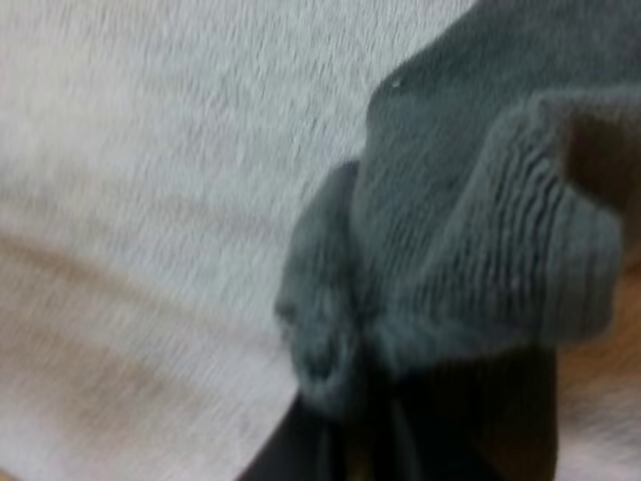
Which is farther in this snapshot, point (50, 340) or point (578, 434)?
point (50, 340)

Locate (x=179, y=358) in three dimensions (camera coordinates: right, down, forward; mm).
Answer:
(-86, 63, 354)

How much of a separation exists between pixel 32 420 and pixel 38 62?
9.42 inches

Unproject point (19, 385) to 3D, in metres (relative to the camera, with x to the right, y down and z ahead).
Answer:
(-0.204, 0.090, 0.407)

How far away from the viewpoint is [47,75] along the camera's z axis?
414 millimetres

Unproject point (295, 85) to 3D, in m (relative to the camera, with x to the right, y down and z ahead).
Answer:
(-0.017, -0.088, 0.329)

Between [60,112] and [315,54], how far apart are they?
0.190 m

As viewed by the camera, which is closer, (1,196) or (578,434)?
(578,434)

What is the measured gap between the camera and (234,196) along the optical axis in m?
0.350

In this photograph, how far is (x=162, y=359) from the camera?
1.178ft

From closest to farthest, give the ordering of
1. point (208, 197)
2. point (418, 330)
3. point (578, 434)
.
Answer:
point (418, 330)
point (578, 434)
point (208, 197)

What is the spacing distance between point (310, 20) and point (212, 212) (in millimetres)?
120

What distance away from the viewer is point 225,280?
13.65 inches

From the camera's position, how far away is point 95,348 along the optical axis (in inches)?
15.02

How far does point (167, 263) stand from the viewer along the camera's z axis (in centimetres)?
36.5

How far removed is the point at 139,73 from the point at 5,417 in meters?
0.245

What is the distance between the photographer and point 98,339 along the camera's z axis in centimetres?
38.1

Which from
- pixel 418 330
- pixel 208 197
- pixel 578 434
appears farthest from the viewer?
pixel 208 197

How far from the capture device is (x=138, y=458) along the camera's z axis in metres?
0.362

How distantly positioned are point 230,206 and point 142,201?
6.4 centimetres

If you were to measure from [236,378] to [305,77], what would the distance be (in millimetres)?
168

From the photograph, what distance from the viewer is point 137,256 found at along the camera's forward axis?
1.227 feet

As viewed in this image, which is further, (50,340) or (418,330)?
(50,340)
